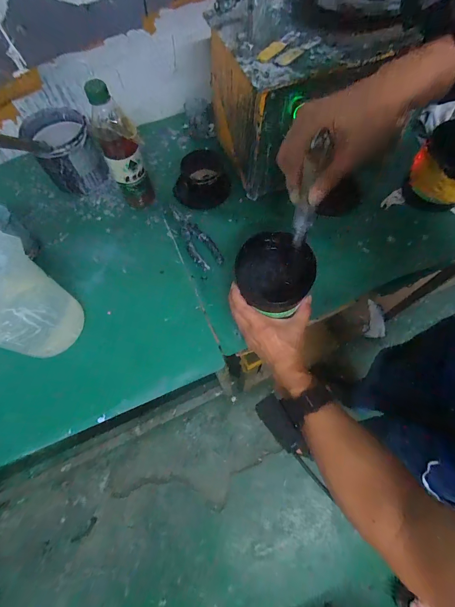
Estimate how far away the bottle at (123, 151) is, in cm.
51.6
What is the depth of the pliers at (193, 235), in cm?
57.9
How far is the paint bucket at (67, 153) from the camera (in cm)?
59.0
